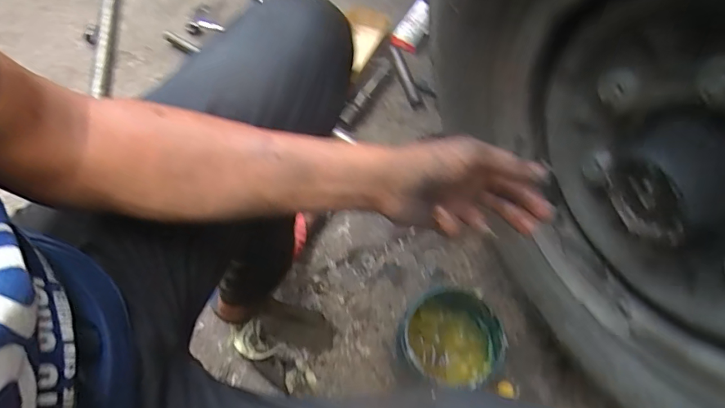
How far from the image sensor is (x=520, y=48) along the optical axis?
18.23 inches

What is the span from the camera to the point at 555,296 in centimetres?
54.9

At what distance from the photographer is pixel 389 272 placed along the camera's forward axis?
750 mm

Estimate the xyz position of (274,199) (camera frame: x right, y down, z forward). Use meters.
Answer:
(-0.069, -0.004, 0.342)

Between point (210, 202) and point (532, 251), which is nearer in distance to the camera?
point (210, 202)

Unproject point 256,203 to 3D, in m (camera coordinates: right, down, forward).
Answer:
(-0.083, -0.001, 0.340)

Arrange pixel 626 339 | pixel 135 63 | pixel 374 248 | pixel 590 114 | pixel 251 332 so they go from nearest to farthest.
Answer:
pixel 590 114 < pixel 626 339 < pixel 251 332 < pixel 374 248 < pixel 135 63

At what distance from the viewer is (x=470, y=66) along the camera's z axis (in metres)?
0.53

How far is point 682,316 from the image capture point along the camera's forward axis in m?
0.42

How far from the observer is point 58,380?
0.25m

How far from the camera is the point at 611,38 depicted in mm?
382

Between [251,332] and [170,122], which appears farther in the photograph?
[251,332]

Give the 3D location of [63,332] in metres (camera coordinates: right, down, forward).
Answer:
(-0.182, 0.078, 0.264)

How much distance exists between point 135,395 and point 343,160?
0.24 metres

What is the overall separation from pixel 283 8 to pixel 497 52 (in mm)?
245

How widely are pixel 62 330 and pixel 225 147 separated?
0.15 meters

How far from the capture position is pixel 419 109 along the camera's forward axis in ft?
2.96

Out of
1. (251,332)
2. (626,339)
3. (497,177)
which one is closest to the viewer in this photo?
(497,177)

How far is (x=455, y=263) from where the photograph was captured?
0.78 meters

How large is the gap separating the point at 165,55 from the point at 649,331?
989 mm

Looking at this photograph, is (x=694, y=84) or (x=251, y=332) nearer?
(x=694, y=84)

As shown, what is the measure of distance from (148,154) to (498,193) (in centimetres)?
27.8

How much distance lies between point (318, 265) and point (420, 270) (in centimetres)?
17.7
